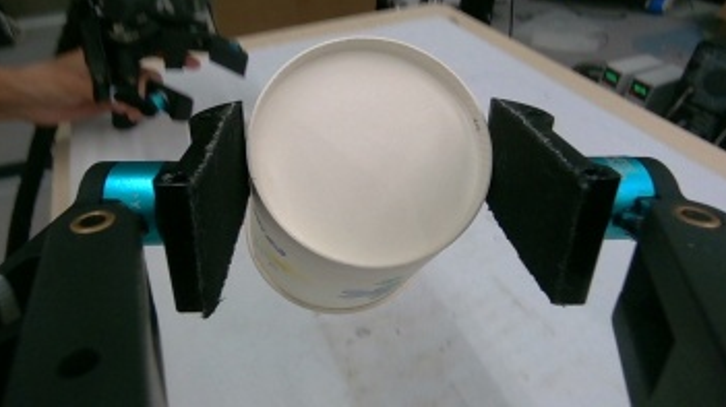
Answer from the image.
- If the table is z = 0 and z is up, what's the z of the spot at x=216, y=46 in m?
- around 0.074 m
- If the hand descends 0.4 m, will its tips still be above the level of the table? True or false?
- false
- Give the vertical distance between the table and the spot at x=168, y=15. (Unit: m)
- around 0.108 m
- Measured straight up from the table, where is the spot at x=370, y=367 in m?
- around 0.000 m
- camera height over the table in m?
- around 0.245 m
